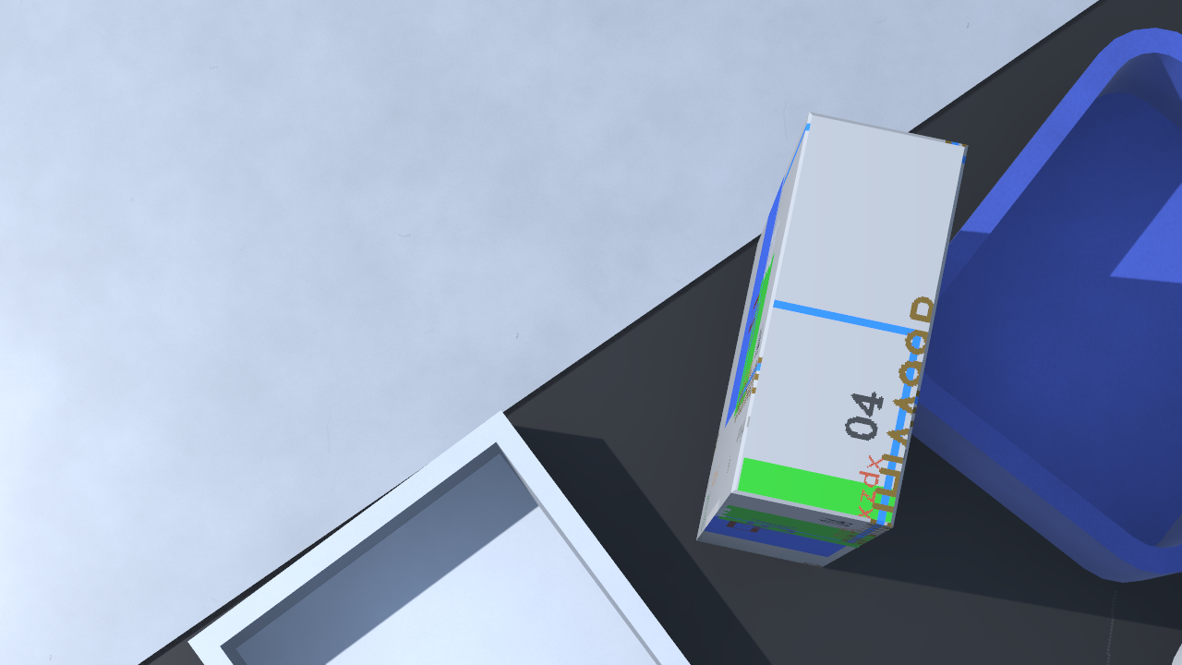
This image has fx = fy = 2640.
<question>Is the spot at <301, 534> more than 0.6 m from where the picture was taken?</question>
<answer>yes</answer>
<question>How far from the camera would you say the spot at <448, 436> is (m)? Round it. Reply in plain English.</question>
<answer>The distance between the lens and the spot at <448, 436> is 1.41 m.</answer>
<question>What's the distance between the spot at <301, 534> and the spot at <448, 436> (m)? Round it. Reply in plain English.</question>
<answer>Going straight from the spot at <301, 534> to the spot at <448, 436> covers 0.09 m.</answer>
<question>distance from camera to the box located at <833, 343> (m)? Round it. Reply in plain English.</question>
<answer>The box located at <833, 343> sits 0.59 m from the camera.</answer>
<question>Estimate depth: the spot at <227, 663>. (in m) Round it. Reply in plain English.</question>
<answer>The range from the camera to the spot at <227, 663> is 0.72 m.</answer>
